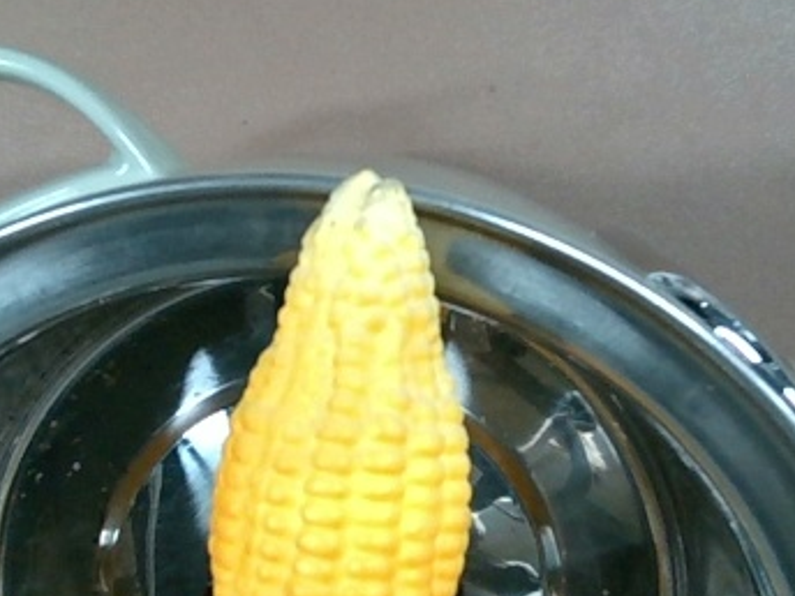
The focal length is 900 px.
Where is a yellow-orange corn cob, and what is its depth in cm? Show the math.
Location: (338, 537)
Endpoints: (214, 507), (468, 517)
Size in pixels = sqrt((468 - 214)^2 + (517 - 507)^2) = 254 px
Physical size ≈ 4.3 cm
Depth = focal length * physical size / size in pixels = 900 * 4.3 / 254 = 15.2 cm
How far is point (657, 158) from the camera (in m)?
0.273
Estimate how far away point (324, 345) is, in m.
0.149
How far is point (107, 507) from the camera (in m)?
0.236
